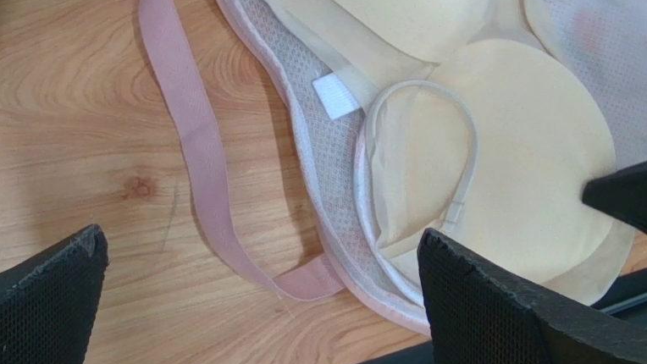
the worktop located at [58, 101] distance from lens:
24.3 centimetres
3D distance between the pink strap located at [191, 133] and the point at [317, 27]:
8.3 centimetres
the pink strap located at [191, 133] camera depth:
26.8 centimetres
the point at [480, 10] z-depth:
30.7 centimetres
distance from camera to the point at [190, 159]:
26.8 centimetres
sensor-to-point at [253, 161] distance:
28.1 centimetres
